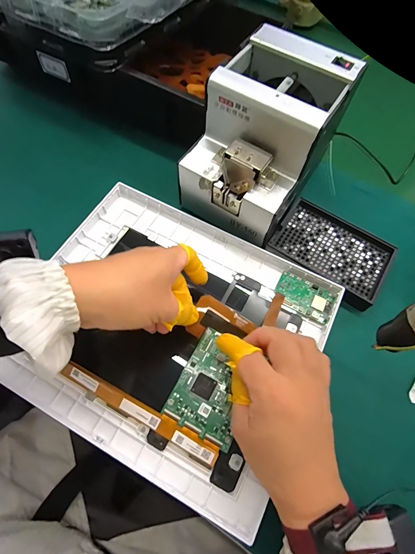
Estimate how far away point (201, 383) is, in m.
0.288
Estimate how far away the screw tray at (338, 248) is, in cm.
37.3
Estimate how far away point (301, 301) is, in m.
0.337
